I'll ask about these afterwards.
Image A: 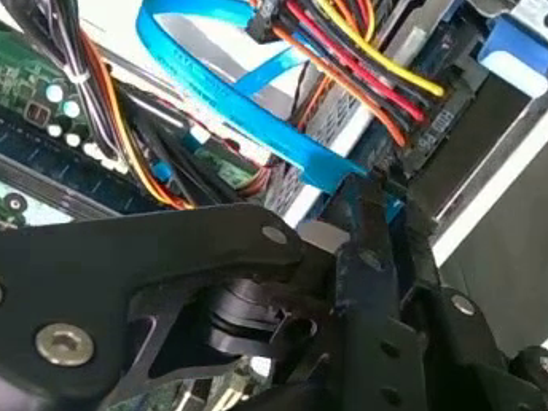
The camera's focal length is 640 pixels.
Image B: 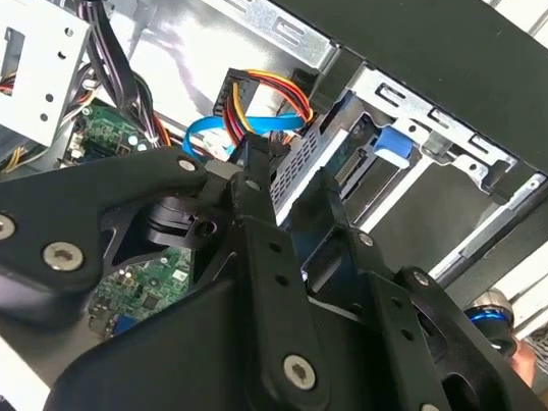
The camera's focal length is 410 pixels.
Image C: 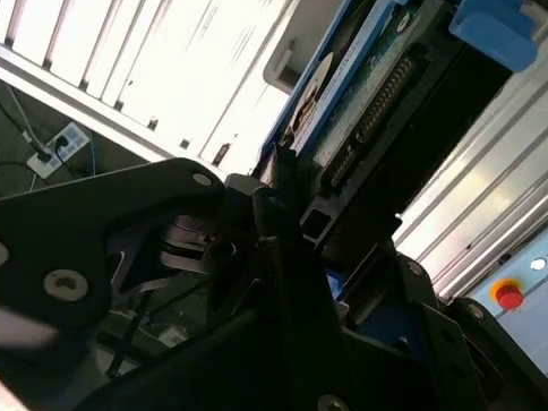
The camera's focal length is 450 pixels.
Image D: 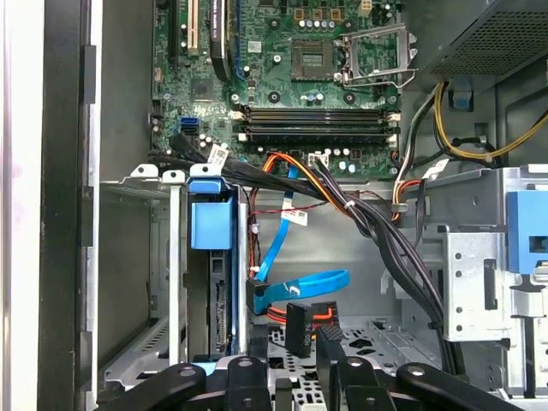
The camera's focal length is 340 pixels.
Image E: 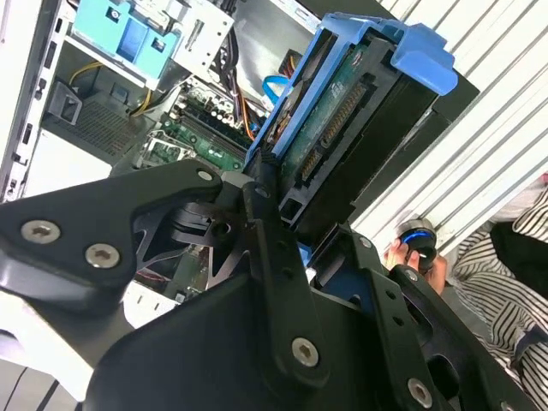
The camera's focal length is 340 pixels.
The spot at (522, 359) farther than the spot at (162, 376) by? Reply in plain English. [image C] by 1.5 in
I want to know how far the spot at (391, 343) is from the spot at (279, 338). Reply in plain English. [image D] Around 3.8 in.
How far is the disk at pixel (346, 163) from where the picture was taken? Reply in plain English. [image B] Close to 7.7 in.
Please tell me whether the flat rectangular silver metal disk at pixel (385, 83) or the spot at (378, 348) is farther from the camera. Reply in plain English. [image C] It's the flat rectangular silver metal disk at pixel (385, 83).
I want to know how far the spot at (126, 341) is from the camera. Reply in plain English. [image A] Roughly 3.0 in from the viewpoint.
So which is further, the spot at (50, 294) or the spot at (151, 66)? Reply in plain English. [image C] The spot at (151, 66) is the farther one.
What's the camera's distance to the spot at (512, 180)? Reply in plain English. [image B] It's roughly 7.0 in from the lens.
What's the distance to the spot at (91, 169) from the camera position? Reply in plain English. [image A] It's 12.3 in away.
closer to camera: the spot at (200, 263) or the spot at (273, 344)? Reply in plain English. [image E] That would be the spot at (273, 344).
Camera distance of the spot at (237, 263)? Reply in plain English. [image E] Estimated at 3.8 in.
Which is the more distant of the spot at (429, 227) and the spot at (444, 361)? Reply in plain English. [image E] The spot at (429, 227) is more distant.
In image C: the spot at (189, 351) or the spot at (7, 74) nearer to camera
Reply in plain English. It's the spot at (189, 351).
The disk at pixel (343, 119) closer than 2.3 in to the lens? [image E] Nope.
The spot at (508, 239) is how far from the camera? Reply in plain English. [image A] 10.1 in or so.
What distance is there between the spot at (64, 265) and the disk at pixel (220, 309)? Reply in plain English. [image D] The distance is about 3.3 in.
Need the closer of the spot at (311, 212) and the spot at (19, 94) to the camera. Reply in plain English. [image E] The spot at (311, 212) is in front.
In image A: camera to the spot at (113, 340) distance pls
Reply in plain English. 3.0 in, roughly.
